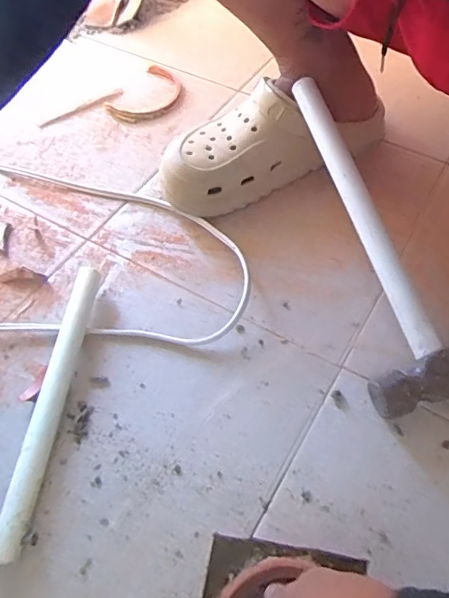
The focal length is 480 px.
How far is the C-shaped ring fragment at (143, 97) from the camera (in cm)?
64.7
